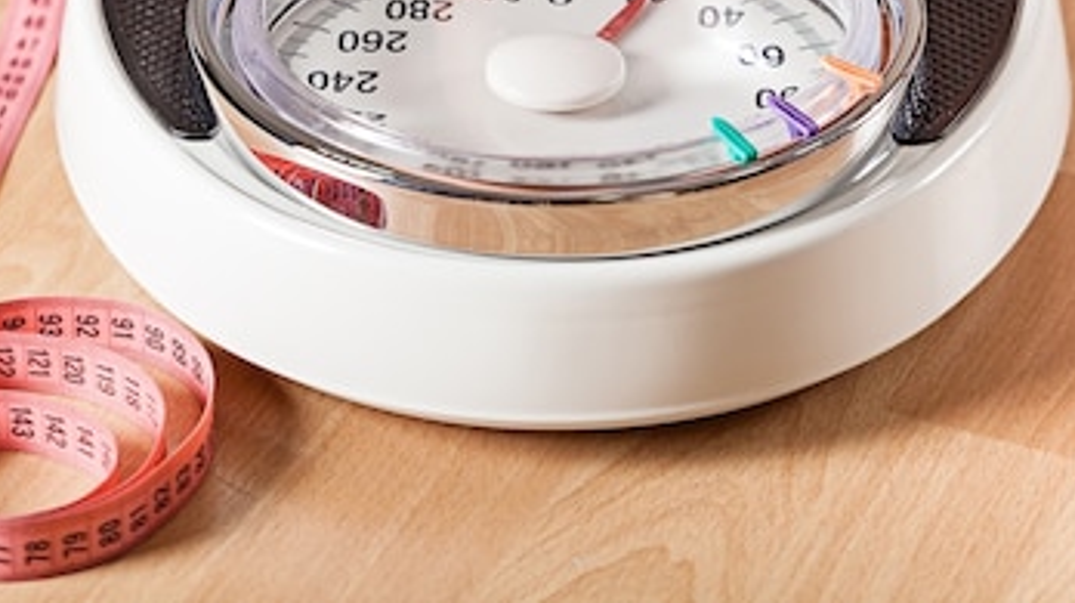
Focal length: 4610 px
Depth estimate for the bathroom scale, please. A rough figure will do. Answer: around 130 centimetres
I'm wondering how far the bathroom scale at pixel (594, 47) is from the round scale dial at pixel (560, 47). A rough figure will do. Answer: around 1 centimetre
